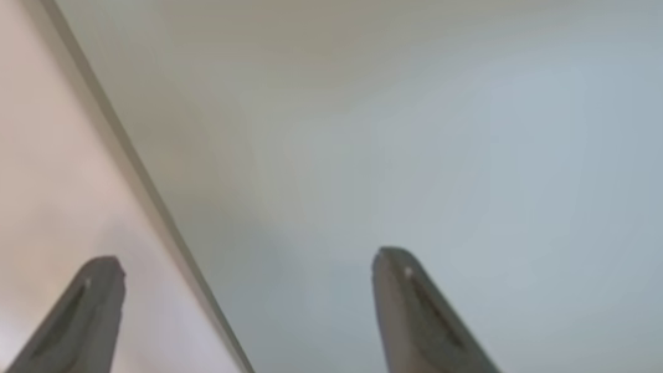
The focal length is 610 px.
Q1. Which of these two is further from the camera: pixel <612, 368>, pixel <612, 65>?
A1. Pixel <612, 368>

Q2. Which is nearer to us in this shot, pixel <171, 347> or pixel <438, 348>?
A2. Pixel <438, 348>

Q3. What's the 3D distance pixel <612, 65> to pixel <477, 13> in m?
A3. 0.054 metres

Q4. I'd like the distance from the camera to pixel <477, 13>. [m]
A4. 0.209 metres

